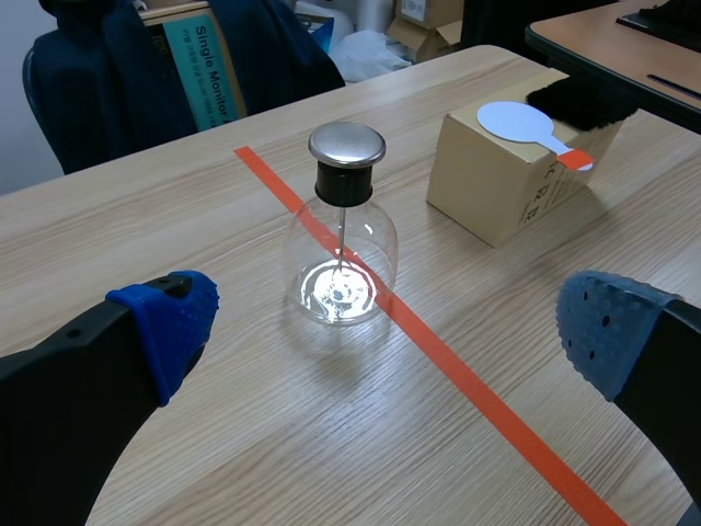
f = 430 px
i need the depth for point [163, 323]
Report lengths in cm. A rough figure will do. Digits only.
9
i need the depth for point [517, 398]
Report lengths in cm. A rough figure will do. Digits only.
33
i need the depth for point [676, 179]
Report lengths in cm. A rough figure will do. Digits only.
51
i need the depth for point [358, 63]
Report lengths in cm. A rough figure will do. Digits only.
202
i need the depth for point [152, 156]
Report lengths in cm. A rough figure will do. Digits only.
51
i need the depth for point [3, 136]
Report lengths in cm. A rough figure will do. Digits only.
108
